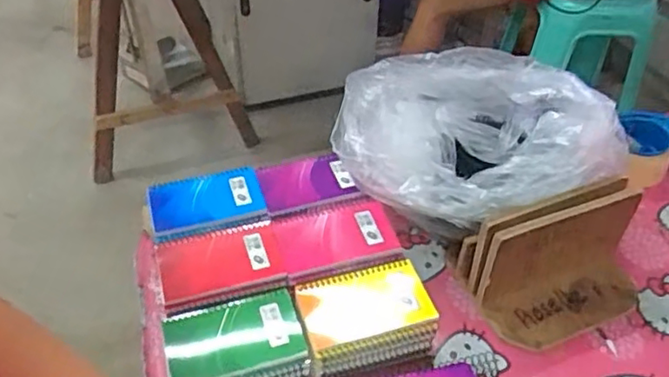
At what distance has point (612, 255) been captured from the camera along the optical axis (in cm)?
72.2

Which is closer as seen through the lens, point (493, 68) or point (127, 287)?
point (493, 68)

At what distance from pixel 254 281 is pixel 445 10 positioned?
4.388 ft

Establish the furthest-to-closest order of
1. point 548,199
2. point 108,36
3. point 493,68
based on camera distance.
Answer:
point 108,36 > point 493,68 > point 548,199

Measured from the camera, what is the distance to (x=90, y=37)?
6.777 ft

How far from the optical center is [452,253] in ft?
2.488

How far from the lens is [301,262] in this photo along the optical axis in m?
0.691

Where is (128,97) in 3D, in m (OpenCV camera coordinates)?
(-0.733, -0.323, 2.202)

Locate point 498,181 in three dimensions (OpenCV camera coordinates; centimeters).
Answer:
(17.5, -0.8, 66.2)

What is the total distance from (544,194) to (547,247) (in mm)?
57

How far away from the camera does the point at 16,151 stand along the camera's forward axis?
194.5 cm

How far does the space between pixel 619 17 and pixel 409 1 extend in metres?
0.755

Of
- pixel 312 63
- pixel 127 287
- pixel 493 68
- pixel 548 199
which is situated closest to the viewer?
pixel 548 199

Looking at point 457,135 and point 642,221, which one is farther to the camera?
point 642,221

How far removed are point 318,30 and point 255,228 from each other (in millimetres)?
1353

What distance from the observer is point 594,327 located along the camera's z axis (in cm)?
67.8

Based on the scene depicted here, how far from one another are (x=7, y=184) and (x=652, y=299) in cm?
183.2

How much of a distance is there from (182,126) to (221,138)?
13.5 centimetres

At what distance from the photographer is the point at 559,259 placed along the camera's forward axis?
2.273 feet

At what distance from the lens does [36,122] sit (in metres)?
1.949

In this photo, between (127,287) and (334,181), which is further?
(127,287)

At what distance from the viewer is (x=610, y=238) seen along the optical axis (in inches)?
27.60

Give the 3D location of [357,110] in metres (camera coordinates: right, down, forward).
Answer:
(0.026, -0.086, 0.688)
